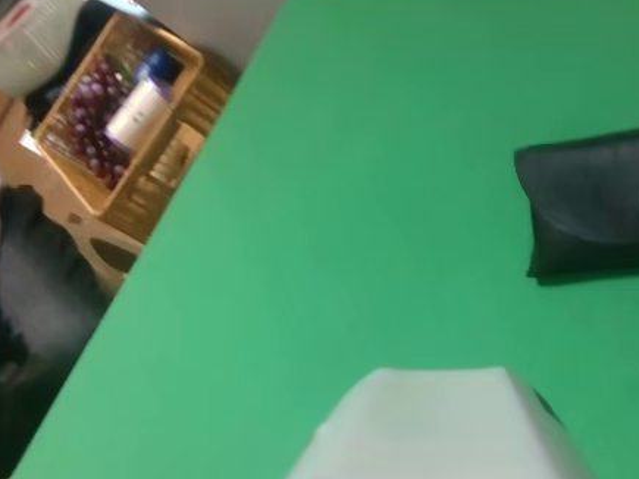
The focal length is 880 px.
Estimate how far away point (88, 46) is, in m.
1.901
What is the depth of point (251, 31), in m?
1.159
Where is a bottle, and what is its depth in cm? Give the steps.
Pixel: (132, 125)
Endpoints: (119, 146), (171, 57)
Size in the image = sqrt((171 - 119)^2 + (146 - 57)^2) = 103 px
Actual size: about 21.1 cm
Distance from the camera = focal length * actual size / size in the image = 880 * 21.1 / 103 = 180.3 cm
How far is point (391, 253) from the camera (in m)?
0.633
